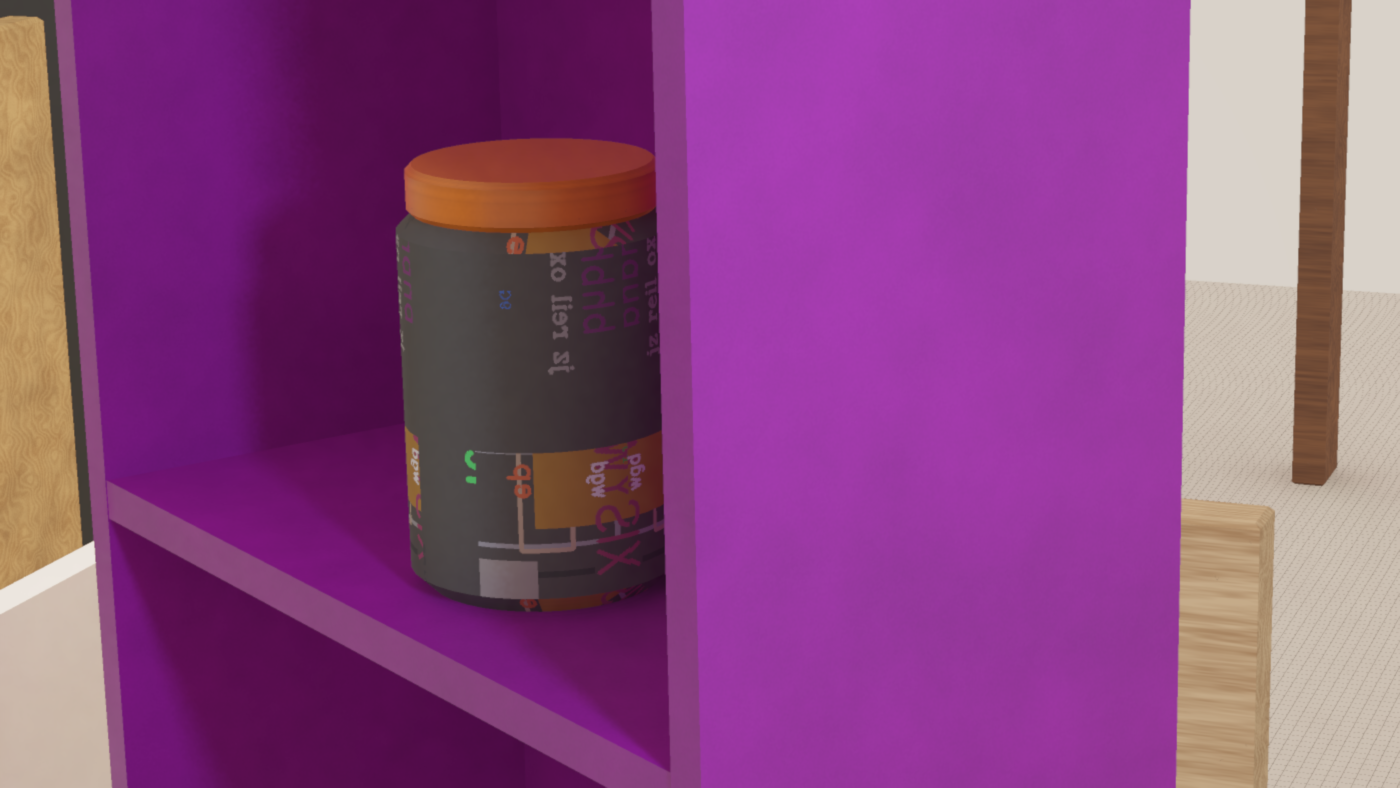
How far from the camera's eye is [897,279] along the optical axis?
810mm

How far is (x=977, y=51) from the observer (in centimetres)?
81.1

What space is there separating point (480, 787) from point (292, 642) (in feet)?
0.354

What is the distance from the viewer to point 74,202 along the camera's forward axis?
42.42 inches

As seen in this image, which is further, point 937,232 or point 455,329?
point 455,329

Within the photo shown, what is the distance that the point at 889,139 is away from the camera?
0.800 meters

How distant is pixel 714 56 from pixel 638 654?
8.46 inches

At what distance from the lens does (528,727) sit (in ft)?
2.876

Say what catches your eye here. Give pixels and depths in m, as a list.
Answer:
- jar (533, 372): 0.922 m

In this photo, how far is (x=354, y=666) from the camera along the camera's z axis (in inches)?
46.03

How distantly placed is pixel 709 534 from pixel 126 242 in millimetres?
363

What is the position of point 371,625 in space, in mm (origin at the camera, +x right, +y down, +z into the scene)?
(-99, 70, 946)

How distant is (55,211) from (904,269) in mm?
2187

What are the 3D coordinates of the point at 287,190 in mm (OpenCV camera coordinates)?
(-146, -72, 1114)

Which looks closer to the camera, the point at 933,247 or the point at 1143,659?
the point at 933,247

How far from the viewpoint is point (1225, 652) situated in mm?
2127

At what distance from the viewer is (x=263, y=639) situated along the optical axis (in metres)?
1.144
